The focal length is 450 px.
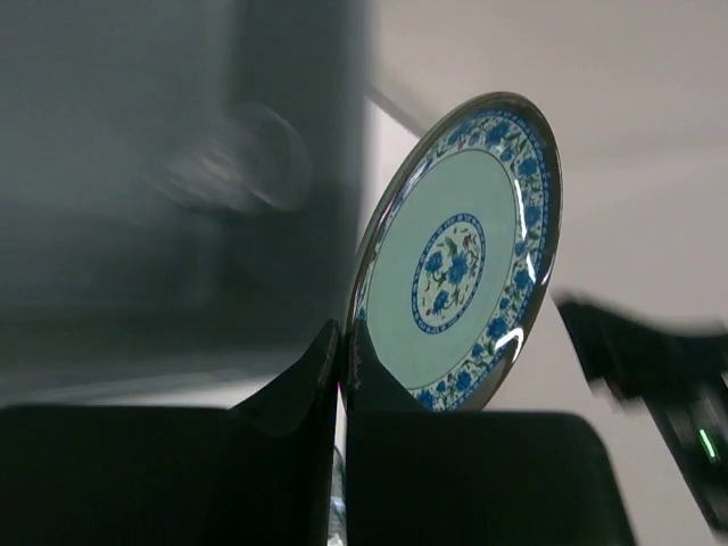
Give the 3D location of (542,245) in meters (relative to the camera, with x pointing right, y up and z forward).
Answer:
(0.094, 0.017, 0.235)

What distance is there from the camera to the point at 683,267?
722mm

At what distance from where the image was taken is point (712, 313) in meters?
0.692

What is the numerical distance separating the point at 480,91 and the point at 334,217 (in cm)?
36.5

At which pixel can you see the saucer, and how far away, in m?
(461, 257), 0.208 m

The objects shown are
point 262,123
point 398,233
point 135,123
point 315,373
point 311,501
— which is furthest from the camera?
point 262,123

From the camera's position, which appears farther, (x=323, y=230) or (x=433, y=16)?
(x=433, y=16)

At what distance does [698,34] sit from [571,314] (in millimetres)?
322

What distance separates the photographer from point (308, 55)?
355 millimetres

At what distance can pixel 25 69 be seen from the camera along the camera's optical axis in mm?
276

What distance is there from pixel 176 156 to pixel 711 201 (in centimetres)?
79.5

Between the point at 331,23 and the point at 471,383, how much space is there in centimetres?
28.8

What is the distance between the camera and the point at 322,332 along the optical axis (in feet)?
0.426

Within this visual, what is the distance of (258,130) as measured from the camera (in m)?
0.378

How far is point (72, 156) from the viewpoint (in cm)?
29.7

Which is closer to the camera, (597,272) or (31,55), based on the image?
(31,55)

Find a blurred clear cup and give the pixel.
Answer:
[238,160]

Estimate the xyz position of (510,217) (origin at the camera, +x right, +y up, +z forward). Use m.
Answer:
(0.072, 0.029, 0.221)

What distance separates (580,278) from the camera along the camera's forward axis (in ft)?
2.648
